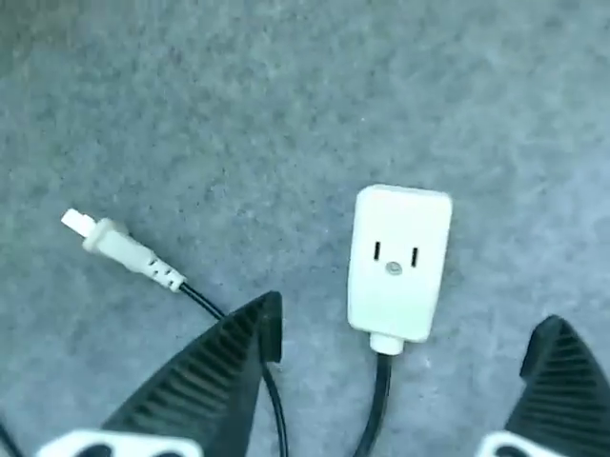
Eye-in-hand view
[INFO] pixel of the lone socket: (398, 260)
[INFO] the loose plug distance to camera: 6.8 inches.
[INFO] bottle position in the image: Not in this picture.
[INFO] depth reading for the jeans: No jeans in view.
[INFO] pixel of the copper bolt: No copper bolt in view.
